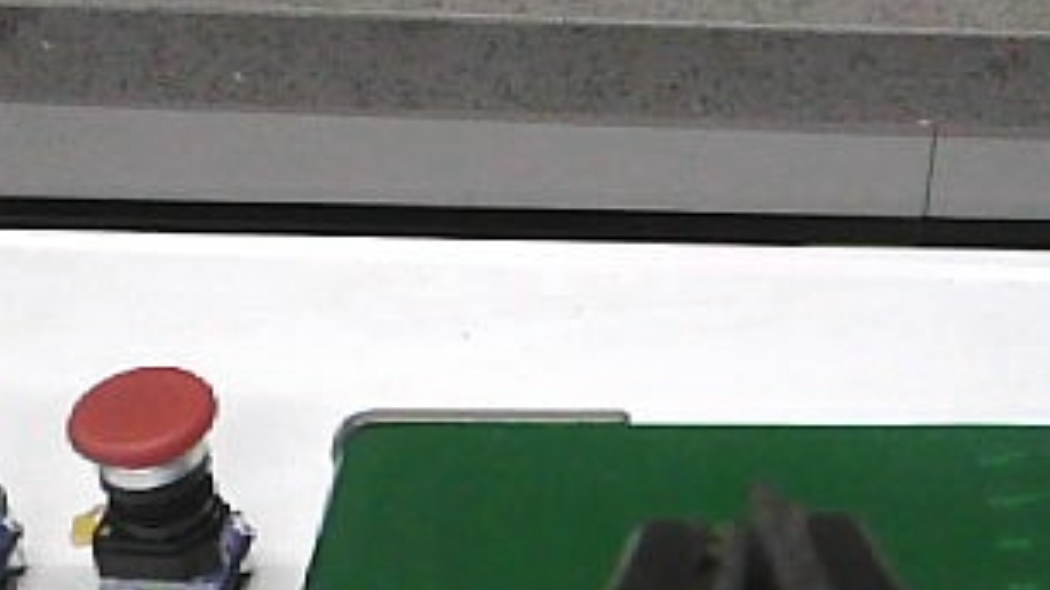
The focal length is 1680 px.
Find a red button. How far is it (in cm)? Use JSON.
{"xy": [152, 413], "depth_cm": 45.4}
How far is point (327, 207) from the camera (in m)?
0.655
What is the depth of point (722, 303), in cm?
62.5
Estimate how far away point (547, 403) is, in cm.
57.7
